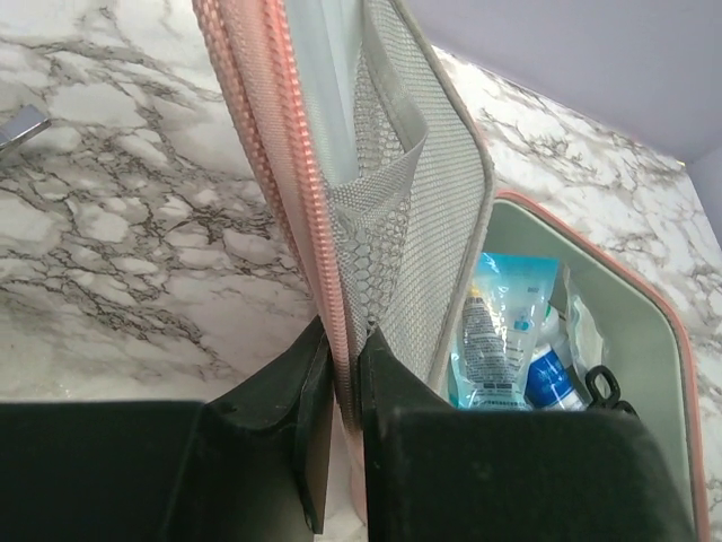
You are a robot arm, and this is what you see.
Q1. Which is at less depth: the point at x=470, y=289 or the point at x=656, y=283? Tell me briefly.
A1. The point at x=470, y=289 is closer.

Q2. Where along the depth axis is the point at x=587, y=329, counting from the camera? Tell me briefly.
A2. 14.6 inches from the camera.

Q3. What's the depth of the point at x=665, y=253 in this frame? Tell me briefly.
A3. I'd estimate 23.6 inches.

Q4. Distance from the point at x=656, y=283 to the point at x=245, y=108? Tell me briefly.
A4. Straight line: 24.0 inches.

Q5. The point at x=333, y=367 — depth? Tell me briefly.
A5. Its depth is about 4.7 inches.

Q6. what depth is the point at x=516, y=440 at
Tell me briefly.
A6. About 1.2 inches from the camera.

